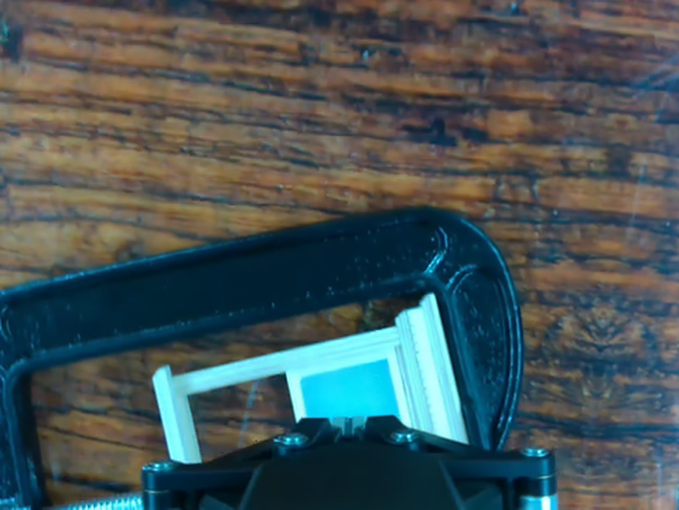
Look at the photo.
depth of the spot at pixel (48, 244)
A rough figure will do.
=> Roughly 0.34 m.
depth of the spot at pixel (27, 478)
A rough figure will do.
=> Roughly 0.32 m.
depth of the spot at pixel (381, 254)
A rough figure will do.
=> Roughly 0.33 m.
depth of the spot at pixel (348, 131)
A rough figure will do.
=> Roughly 0.35 m.
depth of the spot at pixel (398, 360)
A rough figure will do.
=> Roughly 0.33 m.
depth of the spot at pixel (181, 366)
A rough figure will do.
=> Roughly 0.34 m.
